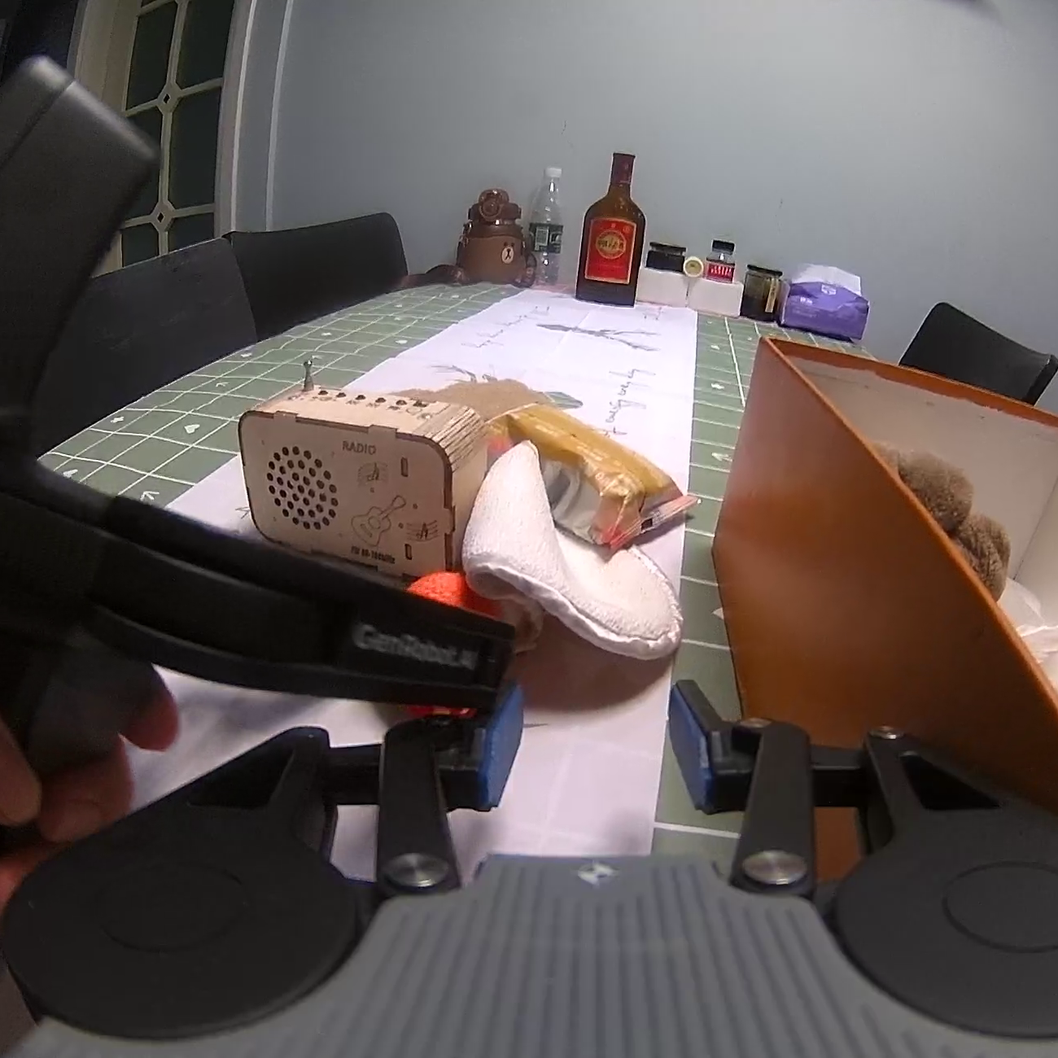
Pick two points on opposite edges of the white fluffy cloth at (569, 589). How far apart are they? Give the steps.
Physical size ≈ 8.9 cm
Edges: (476, 498), (641, 659)
Size in the image = √((641 − 476)² + (659 − 498)²) = 231 px
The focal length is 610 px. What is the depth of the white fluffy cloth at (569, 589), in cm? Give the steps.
Distance from the camera = focal length × physical size / size in the image = 610 × 8.9 / 231 = 23.5 cm
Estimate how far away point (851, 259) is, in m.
0.973
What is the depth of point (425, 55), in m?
0.863
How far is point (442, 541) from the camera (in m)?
0.250
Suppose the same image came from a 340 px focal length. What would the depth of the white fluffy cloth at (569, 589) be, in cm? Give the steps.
Distance from the camera = focal length × physical size / size in the image = 340 × 8.9 / 231 = 13.1 cm
